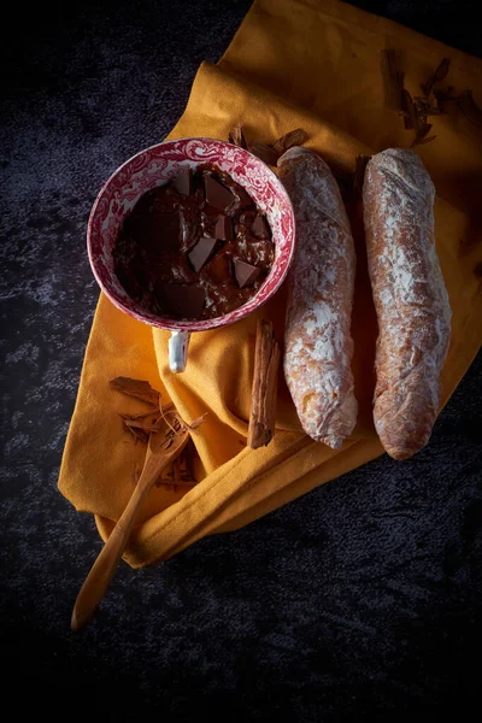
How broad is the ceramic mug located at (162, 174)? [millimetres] 102mm
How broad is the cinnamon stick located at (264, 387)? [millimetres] 11mm
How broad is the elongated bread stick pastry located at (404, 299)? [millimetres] 36mm
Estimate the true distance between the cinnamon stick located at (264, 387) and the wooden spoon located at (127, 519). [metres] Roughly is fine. 0.10m
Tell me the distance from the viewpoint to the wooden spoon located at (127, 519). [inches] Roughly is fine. 19in
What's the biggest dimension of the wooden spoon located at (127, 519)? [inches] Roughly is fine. 5in
